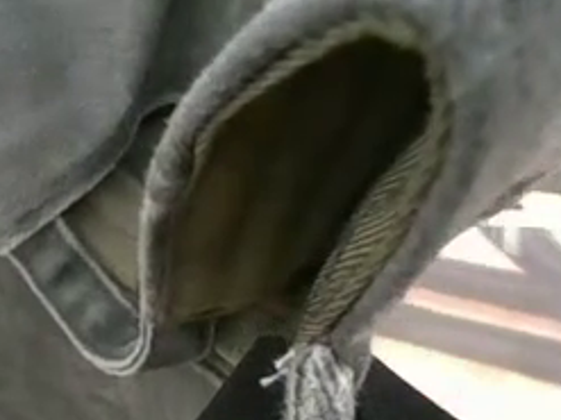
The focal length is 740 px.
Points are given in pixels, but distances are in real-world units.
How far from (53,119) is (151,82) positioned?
0.02m

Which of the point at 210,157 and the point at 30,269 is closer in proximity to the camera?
the point at 210,157

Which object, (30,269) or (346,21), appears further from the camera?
(30,269)

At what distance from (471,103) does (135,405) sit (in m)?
0.09

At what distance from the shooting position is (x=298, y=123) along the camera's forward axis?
92mm

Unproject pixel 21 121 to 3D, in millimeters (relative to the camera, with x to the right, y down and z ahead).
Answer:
(-46, -16, 129)

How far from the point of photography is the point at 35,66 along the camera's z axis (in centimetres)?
12.9

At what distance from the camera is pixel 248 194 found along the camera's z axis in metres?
0.10

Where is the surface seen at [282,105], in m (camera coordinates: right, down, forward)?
(0.000, -0.012, 0.088)

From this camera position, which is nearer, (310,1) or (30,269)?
(310,1)

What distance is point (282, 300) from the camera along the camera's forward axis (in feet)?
0.36

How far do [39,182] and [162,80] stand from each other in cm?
2.8

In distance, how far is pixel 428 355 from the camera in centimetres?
51.1

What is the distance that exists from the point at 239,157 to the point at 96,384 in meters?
0.07

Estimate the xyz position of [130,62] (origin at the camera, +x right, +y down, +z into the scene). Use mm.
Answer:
(-26, -26, 130)

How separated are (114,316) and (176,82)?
0.04m

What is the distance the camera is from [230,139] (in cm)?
9.0

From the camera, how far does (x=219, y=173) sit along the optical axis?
0.307ft

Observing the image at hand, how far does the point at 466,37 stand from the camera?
0.07 metres

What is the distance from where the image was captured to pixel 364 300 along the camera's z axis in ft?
0.27

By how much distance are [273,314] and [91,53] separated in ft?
0.18
